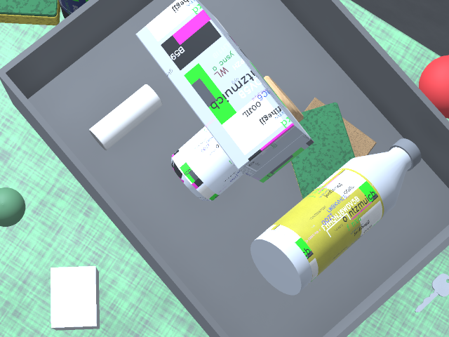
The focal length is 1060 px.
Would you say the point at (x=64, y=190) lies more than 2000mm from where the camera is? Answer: no
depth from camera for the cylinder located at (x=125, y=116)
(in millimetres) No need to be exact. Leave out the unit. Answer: 1091
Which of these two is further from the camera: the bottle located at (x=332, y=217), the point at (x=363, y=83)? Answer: point at (x=363, y=83)
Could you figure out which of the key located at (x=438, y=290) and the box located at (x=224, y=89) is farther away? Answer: key
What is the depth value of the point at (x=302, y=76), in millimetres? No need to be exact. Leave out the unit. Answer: 1140
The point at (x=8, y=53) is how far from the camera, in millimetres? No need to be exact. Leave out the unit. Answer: 1128
